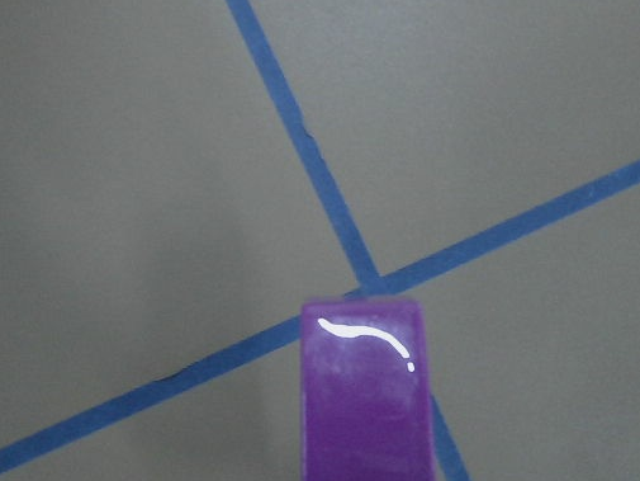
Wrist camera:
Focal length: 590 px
Given the surface at (34, 207) and the surface at (304, 408), return the one farther from the camera. -> The surface at (34, 207)
Which has the larger depth value, the surface at (518, 3) or the surface at (318, 368)? -> The surface at (518, 3)
The surface at (426, 414) or the surface at (412, 88), which one's closer? -> The surface at (426, 414)
Calculate the distance from the surface at (518, 3) to the surface at (318, 368). No need to be exact. -> Around 221 mm
Quick one: depth of the surface at (105, 229)? No need to be exact. -> Around 270 mm
Could you work out the distance between the surface at (412, 88) and the surface at (105, 229)? No need to be exact. -> Around 156 mm
